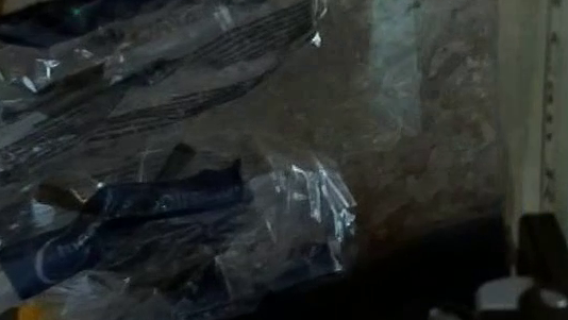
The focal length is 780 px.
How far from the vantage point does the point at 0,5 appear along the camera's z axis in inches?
14.11

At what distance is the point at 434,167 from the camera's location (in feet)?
1.515

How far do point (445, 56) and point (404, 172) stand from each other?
0.074 metres

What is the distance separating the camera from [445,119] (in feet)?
1.466

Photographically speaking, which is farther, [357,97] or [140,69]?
[357,97]

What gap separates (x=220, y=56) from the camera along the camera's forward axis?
353 mm

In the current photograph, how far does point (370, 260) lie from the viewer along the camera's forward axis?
0.476 meters

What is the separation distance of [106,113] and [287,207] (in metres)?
0.093

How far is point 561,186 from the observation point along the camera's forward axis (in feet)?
0.503

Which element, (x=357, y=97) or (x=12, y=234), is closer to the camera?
(x=12, y=234)

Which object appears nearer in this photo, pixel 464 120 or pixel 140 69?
pixel 140 69

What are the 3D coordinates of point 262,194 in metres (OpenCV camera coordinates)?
(-0.009, 0.016, 0.376)

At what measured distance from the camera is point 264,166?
37.4cm

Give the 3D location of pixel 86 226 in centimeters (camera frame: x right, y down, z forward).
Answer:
(-8.1, 2.8, 35.0)

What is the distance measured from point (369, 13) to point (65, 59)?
0.492 feet

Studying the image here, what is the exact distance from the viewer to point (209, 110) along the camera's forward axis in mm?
369

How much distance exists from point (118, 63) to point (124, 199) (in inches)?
2.34

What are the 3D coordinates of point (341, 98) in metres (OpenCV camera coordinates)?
(0.031, -0.033, 0.416)

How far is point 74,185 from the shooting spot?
0.351 metres

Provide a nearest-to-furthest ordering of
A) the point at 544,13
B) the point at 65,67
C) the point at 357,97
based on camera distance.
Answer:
the point at 544,13
the point at 65,67
the point at 357,97

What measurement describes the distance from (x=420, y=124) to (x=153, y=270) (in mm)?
170

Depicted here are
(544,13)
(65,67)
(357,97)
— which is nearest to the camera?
(544,13)

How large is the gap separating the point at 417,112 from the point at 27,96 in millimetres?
204
